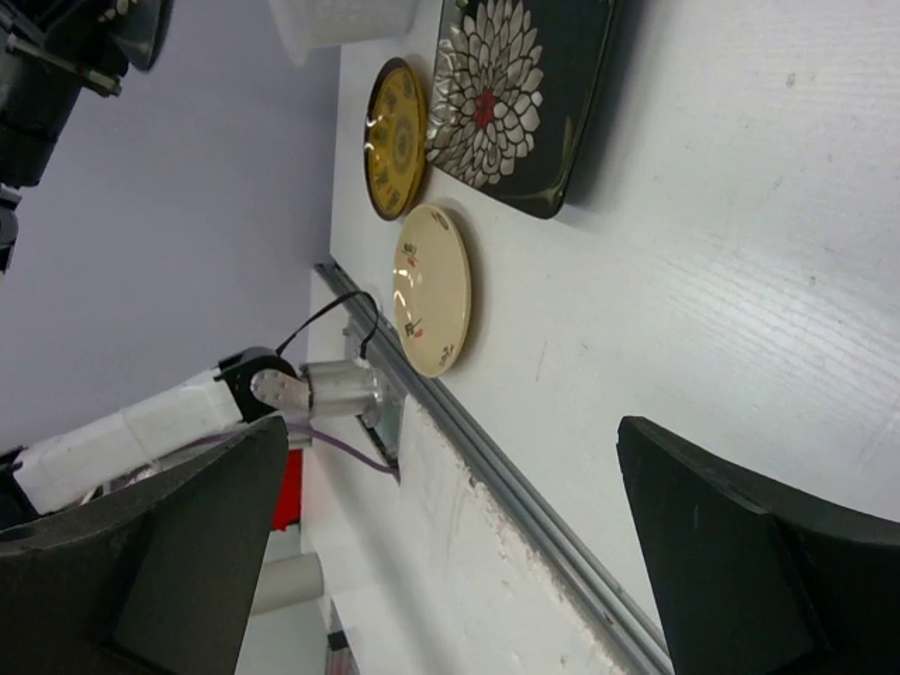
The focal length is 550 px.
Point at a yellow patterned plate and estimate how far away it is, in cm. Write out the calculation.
Pixel: (395, 116)
Edges: (390, 220), (399, 60)
Span in pixels = √((399 - 390)² + (220 - 60)²) = 160 px
Actual span ≈ 14.6 cm
Distance = focal length × actual span / span in pixels = 550 × 14.6 / 160 = 50.2 cm
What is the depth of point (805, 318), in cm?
21.1
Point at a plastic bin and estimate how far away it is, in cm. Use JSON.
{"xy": [311, 24], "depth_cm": 44.1}
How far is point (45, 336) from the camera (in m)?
0.74
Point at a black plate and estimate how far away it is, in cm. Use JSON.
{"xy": [516, 63], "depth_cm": 35.1}
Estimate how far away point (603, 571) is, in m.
0.32
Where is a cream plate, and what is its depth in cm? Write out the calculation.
Pixel: (432, 284)
Edges: (432, 206), (432, 376)
Span in pixels = 376 - 206 = 170 px
Actual span ≈ 14.6 cm
Distance = focal length × actual span / span in pixels = 550 × 14.6 / 170 = 47.2 cm
